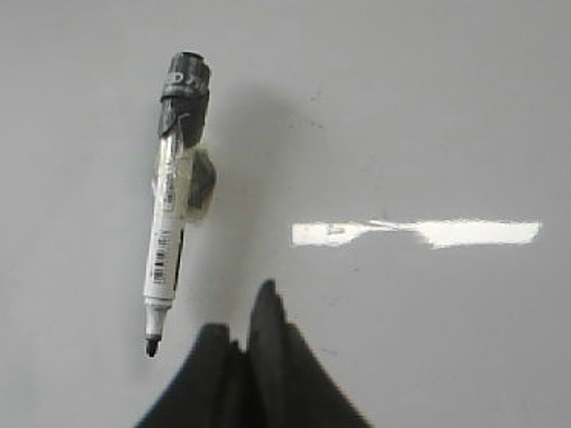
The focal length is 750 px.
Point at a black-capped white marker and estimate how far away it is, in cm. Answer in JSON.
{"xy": [171, 216], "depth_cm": 34.1}
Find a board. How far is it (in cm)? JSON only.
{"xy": [497, 54], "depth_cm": 37.5}
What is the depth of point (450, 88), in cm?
37.3
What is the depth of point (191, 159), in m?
0.345
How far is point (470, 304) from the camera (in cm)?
36.3
